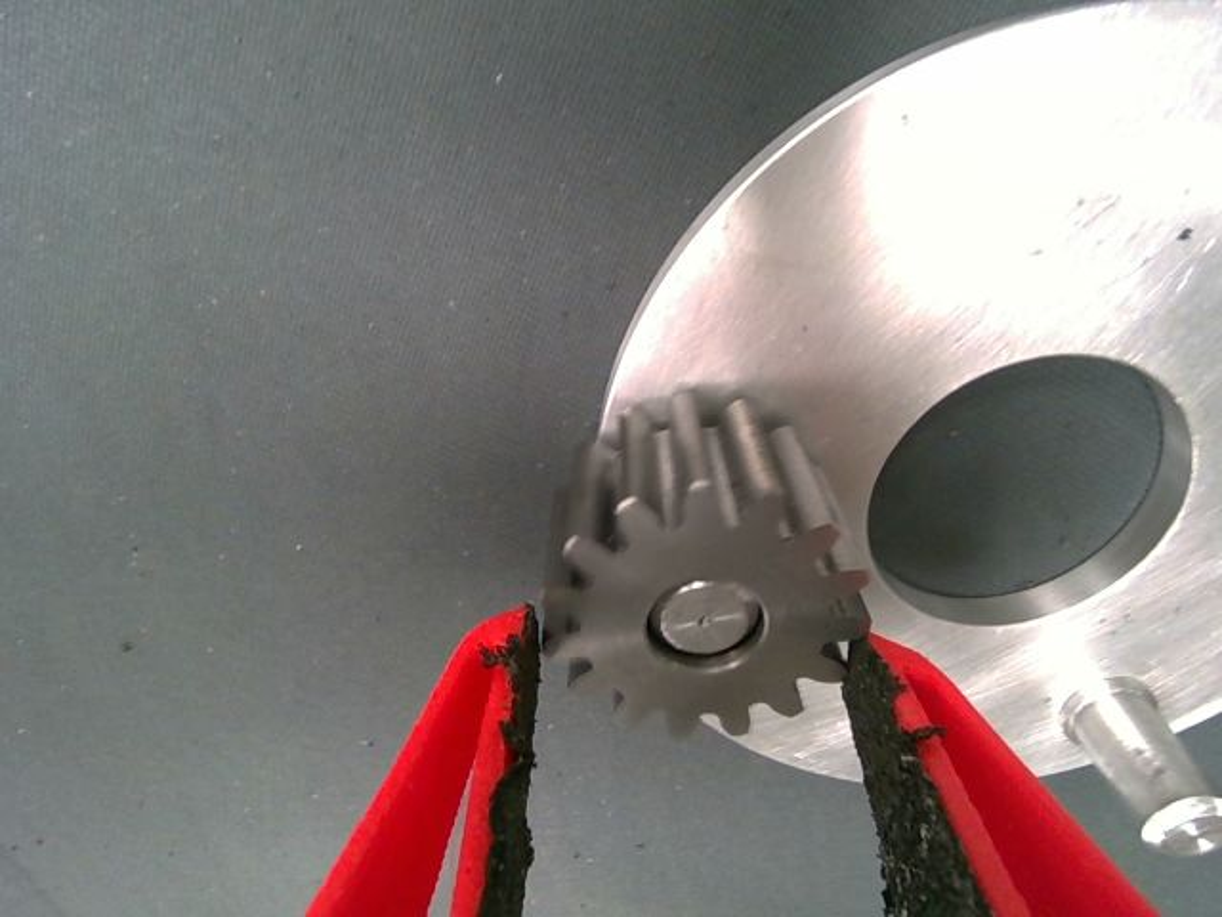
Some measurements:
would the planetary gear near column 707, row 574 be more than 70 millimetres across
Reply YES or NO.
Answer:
NO.
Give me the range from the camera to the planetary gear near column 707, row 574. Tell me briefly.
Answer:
88 millimetres or so.
